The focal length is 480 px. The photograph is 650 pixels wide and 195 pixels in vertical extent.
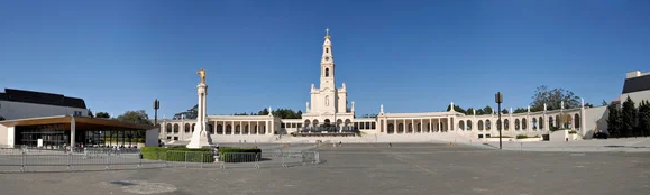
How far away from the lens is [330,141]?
7923cm

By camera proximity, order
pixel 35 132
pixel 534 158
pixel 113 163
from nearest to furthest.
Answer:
pixel 113 163 → pixel 534 158 → pixel 35 132

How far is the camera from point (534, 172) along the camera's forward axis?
20.2 metres

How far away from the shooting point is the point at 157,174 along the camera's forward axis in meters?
19.1

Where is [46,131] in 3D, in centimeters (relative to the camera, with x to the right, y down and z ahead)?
(-2615, 322, 4540)

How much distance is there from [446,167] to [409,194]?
34.7ft

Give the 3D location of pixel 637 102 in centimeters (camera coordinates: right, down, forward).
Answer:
(3925, 64, 6089)

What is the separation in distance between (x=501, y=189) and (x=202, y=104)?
80.9ft

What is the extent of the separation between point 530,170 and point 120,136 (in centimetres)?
7168

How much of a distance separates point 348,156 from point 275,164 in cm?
1071

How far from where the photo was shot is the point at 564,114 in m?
73.6

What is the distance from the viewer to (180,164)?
24.4 meters

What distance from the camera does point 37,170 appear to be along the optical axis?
19948 mm

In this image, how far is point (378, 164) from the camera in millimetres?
26120

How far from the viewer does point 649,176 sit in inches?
682

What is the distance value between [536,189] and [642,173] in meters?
7.76

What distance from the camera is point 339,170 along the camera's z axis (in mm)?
21399

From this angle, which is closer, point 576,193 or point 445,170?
point 576,193

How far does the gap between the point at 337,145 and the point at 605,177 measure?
159 ft

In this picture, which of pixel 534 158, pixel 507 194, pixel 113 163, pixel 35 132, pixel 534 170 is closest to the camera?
pixel 507 194

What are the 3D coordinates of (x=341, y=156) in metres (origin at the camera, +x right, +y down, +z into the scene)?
(1.22, 4.26, 34.99)

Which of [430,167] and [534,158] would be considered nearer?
[430,167]

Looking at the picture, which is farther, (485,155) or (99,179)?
(485,155)
